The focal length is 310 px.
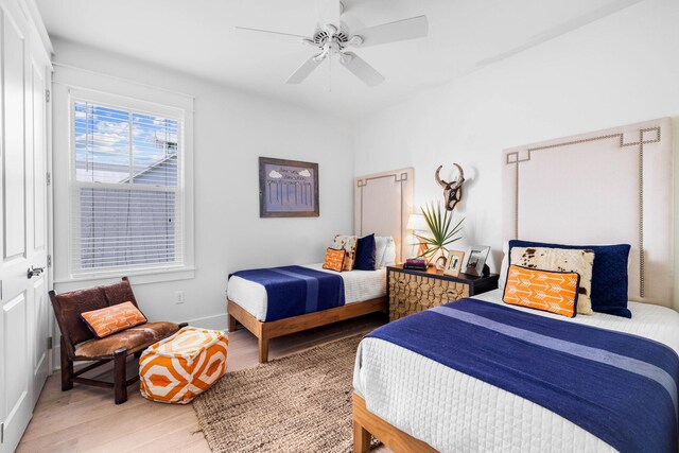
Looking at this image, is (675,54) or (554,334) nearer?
(554,334)

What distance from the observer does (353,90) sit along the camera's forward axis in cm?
355

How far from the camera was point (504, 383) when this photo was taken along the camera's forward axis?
1116 millimetres

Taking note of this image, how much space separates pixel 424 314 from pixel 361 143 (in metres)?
3.19

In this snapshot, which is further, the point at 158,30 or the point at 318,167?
the point at 318,167

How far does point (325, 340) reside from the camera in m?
3.18

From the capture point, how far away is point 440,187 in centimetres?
346

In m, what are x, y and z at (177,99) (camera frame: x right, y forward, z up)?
(-1.65, 3.14, 1.30)

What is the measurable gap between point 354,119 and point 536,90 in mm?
2418

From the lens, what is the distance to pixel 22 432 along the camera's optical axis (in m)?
1.78

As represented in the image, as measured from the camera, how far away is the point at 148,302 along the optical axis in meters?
3.00

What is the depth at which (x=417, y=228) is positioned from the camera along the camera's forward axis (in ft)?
11.6

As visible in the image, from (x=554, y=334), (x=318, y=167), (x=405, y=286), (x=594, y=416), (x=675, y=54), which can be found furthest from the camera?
(x=318, y=167)

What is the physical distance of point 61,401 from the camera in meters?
2.12

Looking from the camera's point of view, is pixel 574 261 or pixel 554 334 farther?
pixel 574 261

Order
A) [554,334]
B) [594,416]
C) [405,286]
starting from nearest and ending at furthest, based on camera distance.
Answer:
[594,416]
[554,334]
[405,286]

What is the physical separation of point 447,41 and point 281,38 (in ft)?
4.67

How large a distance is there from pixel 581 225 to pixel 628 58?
4.02 ft

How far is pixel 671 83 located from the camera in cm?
205

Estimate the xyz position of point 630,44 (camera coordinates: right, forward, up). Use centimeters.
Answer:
(208, 219, 130)

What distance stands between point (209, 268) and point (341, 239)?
1.54m

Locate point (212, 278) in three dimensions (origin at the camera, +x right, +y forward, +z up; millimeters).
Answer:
(-1400, 3393, -574)

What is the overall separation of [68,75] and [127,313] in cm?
207
